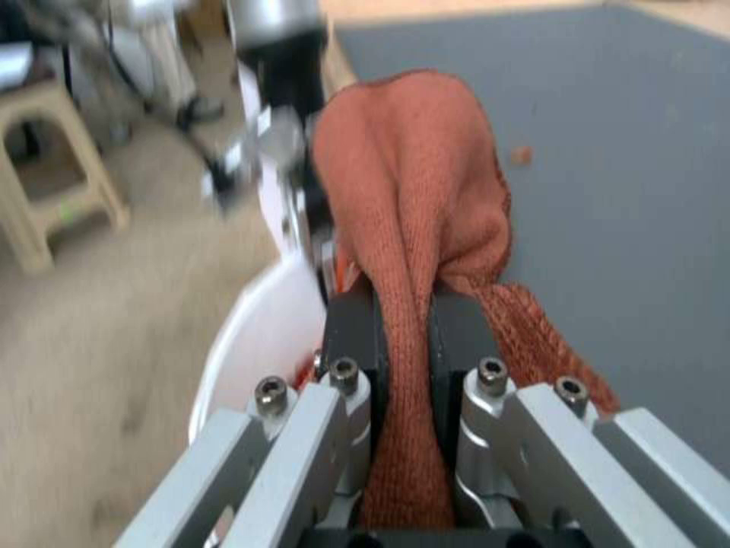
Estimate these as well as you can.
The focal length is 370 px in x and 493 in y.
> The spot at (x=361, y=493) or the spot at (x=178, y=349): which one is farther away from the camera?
the spot at (x=178, y=349)
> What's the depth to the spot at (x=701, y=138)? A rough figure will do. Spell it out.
twenty-five centimetres
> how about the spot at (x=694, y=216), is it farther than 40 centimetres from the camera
no
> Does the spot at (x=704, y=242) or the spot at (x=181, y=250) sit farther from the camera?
the spot at (x=181, y=250)
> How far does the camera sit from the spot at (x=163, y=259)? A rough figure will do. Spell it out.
one hundred fifty-two centimetres
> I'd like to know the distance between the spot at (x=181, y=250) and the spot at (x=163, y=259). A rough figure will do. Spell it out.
seven centimetres
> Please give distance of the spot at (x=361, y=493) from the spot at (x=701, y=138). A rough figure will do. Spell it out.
thirty-one centimetres
